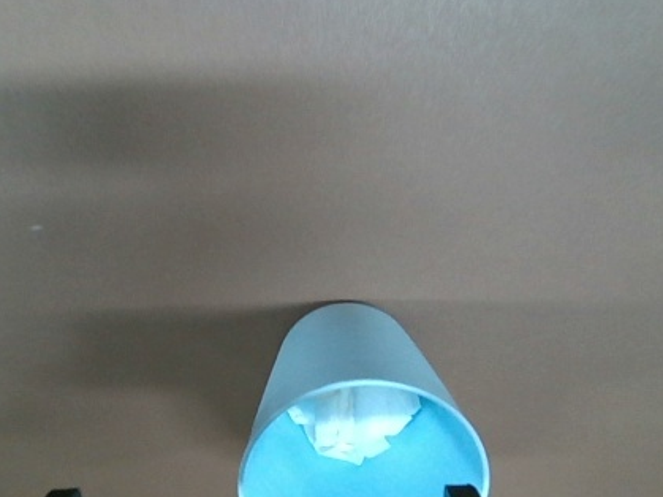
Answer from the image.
**From the camera, how far is the surface at (393, 274)?**
0.250 m.

**What's the distance to the surface at (480, 133) from the camera position?**
0.234 m.

**Find the distance between the surface at (492, 35) and the camera.**
0.223 m.

**I want to know how far the surface at (595, 103) is from the camera.**
0.232 m.

**please estimate depth for the surface at (195, 144)**
0.231 m.

**Calculate the distance from the surface at (195, 144) to the surface at (595, 103).**
0.150 m.

